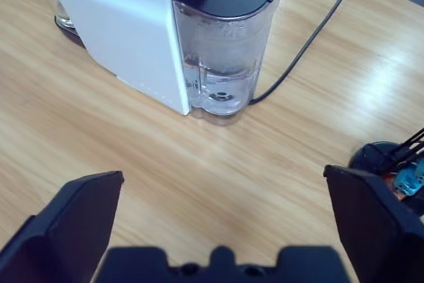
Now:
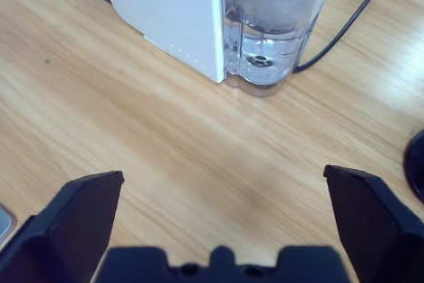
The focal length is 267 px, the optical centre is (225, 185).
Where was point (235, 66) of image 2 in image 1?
[198, 101]
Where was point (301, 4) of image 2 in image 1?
[243, 52]
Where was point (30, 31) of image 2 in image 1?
[10, 75]
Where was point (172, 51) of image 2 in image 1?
[143, 89]
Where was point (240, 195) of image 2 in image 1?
[208, 212]
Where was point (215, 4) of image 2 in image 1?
[174, 52]
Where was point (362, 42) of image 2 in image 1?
[306, 77]
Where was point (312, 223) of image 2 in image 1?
[273, 233]
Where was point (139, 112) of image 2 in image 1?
[113, 143]
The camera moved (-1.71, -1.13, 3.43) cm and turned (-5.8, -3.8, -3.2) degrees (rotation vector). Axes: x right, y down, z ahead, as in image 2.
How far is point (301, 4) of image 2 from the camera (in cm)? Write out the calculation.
In image 1: (243, 52)
Lens distortion: small
Corrected for the turn = (243, 52) rotated by (5.8, 3.8, 3.2) degrees = (271, 17)
Disparity in x = 271 - 301 = -30 px
Pixels from centre = 271 - 225 = 46 px
Depth = (focal length · move right - pixels from centre · move ahead) / disparity = (267 · (-1.71) - 46 · 3.43) / (-30) = (-456.57 - 157.78) / (-30) = -614.35 / (-30) = 20.5 cm
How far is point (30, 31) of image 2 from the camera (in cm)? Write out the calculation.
In image 1: (10, 75)
Lens distortion: small
Corrected for the turn = (10, 75) rotated by (5.8, 3.8, 3.2) degrees = (35, 37)
Disparity in y = 37 - 31 = 6 px, too small to triangulate
Estimated depth ≈ 35.9 cm
